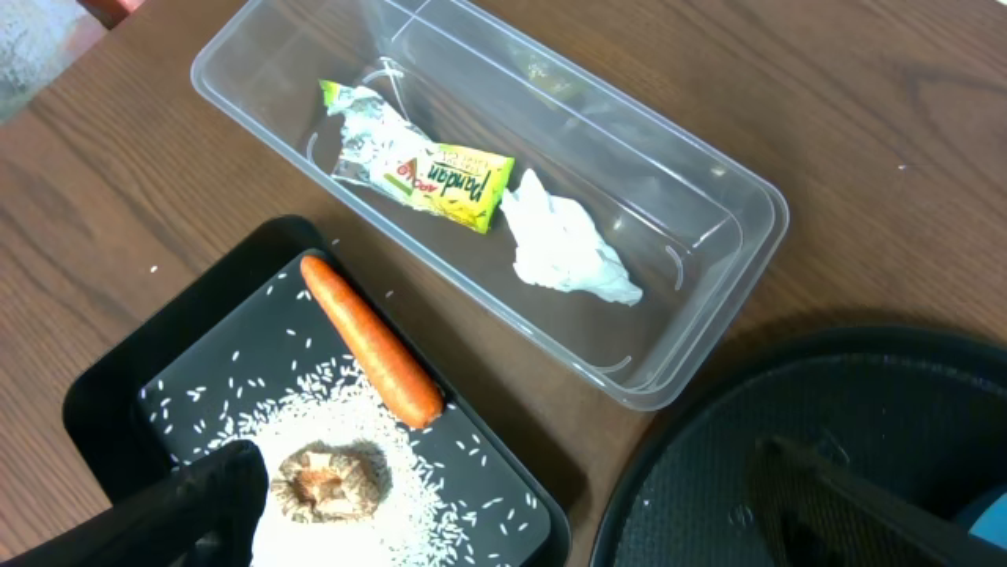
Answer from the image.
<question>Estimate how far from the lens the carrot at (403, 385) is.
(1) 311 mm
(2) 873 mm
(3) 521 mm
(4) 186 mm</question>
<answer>1</answer>
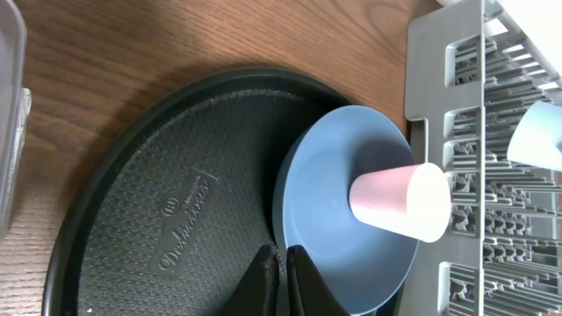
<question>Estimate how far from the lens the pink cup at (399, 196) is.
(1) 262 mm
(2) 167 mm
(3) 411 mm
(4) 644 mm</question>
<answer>1</answer>
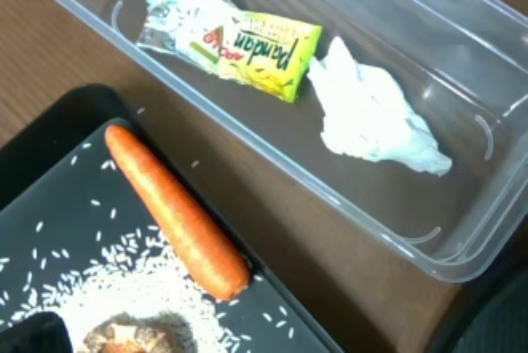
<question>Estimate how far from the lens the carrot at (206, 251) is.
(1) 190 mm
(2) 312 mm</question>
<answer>2</answer>
